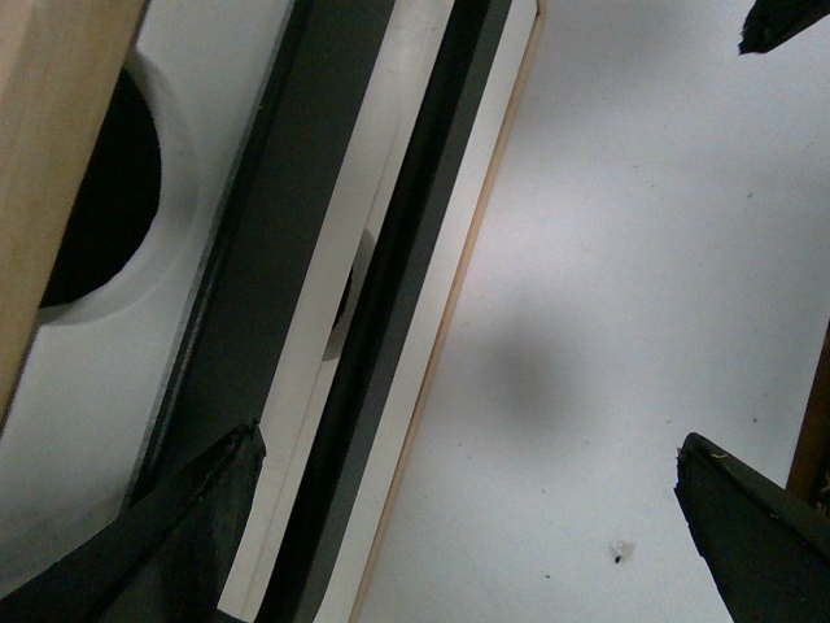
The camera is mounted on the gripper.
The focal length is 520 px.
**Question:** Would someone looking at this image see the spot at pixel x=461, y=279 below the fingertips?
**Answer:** No.

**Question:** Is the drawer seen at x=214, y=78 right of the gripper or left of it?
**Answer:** Left.

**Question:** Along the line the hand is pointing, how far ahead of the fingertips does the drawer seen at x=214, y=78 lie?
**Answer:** 0.6in.

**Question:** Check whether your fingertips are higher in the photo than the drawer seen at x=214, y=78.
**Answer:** No.

